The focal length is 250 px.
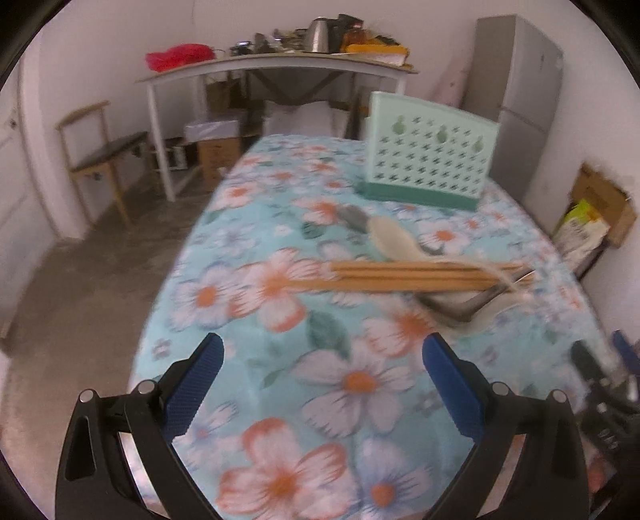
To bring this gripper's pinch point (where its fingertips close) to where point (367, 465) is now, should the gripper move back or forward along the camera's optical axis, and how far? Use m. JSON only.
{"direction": "back", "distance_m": 0.030}

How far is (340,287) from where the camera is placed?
182 millimetres

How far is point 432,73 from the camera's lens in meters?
1.45

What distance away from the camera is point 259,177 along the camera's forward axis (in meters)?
0.31

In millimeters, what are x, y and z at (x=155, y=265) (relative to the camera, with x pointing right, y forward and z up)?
(-665, 833, 19)

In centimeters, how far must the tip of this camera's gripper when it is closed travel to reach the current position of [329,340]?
2.3

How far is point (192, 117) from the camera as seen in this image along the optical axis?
1.71m

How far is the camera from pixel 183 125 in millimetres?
1643

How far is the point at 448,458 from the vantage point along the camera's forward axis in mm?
99

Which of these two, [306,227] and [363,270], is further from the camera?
[306,227]

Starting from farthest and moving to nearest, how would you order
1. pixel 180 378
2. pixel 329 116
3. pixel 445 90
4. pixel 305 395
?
pixel 445 90
pixel 329 116
pixel 305 395
pixel 180 378

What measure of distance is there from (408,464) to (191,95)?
8.367 ft

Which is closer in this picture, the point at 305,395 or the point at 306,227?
the point at 305,395

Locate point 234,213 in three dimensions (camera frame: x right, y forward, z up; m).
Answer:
(-0.090, 0.242, 0.058)

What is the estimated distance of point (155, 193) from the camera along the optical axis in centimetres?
122.1

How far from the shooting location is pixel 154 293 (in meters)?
0.74

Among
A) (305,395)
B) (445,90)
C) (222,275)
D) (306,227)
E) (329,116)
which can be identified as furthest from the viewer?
(445,90)

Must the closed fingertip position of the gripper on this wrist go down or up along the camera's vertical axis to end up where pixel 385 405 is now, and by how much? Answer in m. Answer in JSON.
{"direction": "down", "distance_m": 0.042}

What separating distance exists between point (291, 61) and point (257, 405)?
3.309 ft

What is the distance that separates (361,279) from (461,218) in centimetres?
18.7

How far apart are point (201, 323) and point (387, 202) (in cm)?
25.2

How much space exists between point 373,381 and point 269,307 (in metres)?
0.09

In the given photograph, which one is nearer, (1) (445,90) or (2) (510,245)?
(2) (510,245)

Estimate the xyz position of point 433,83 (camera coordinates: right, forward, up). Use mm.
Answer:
(987, 1523, 1630)

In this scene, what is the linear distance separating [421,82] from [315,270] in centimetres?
228.1

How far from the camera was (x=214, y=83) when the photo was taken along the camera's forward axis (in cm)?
120.3

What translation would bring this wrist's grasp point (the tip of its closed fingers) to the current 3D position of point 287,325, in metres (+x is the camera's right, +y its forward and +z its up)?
(-0.021, 0.026, -0.002)
